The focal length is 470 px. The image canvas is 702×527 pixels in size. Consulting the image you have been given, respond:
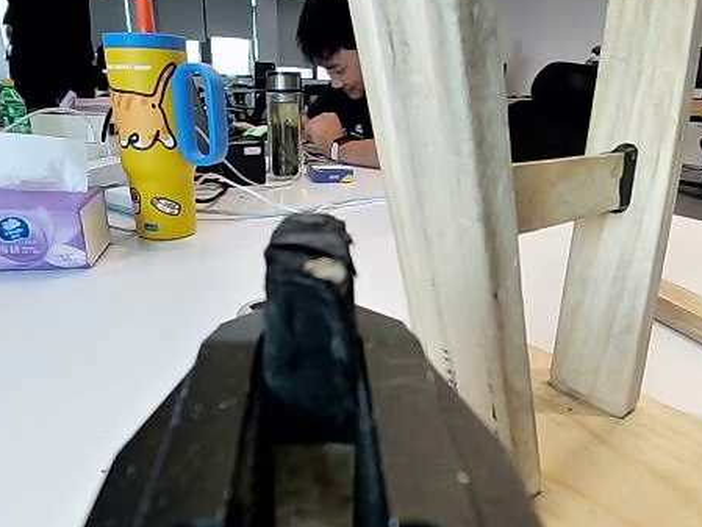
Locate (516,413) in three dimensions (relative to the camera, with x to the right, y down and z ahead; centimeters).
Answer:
(5.3, 4.9, 15.7)

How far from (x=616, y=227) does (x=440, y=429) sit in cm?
19.6

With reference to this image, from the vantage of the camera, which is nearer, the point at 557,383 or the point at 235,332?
the point at 235,332

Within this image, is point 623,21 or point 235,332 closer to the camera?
point 235,332

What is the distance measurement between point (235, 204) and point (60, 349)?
0.371m

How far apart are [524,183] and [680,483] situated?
0.137 m

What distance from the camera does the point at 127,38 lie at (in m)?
0.428

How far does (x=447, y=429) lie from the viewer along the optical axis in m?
0.061

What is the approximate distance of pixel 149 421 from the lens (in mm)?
61

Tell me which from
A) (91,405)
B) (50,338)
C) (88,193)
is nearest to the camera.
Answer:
(91,405)

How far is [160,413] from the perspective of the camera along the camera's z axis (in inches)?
2.43

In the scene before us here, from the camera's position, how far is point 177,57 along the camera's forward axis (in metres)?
0.448

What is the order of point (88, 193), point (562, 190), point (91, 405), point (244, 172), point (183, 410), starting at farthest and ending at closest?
point (244, 172) > point (88, 193) > point (91, 405) > point (562, 190) > point (183, 410)

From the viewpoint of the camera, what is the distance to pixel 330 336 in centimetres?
6.8

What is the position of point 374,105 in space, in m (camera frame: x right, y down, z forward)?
(0.006, -0.046, 0.141)

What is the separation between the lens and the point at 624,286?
223mm

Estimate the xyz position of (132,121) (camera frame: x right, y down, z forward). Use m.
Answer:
(-0.211, -0.137, 0.446)

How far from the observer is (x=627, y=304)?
0.730ft

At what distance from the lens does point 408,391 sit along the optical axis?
66 mm

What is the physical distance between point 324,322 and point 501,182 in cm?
8.9

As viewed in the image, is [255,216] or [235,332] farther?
[255,216]

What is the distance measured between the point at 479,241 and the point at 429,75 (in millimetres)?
47

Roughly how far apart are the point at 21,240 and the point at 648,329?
0.443 m
